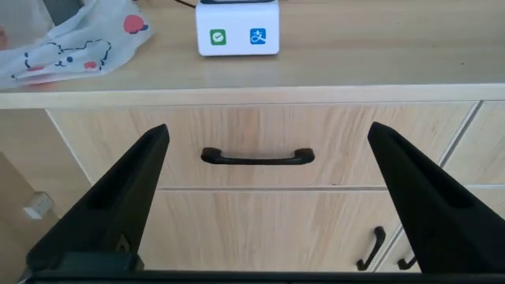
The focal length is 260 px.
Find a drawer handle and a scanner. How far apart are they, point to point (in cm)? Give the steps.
Drawer handle: at (258, 162), depth ≈ 30.0 cm
Scanner: at (237, 35), depth ≈ 29.7 cm
Gap in the image plane ≈ 14.7 cm
Depth gap = 30.0 − 29.7 = 0.3 cm
Straight-line distance = √(gap in the image plane² + depth gap²) = √(14.7² + 0.3²) = 14.7 cm
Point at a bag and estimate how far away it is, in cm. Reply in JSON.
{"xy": [79, 43], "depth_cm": 27.2}
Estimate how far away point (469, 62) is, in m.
0.300
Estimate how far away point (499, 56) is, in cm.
31.3
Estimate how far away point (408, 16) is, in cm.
45.1
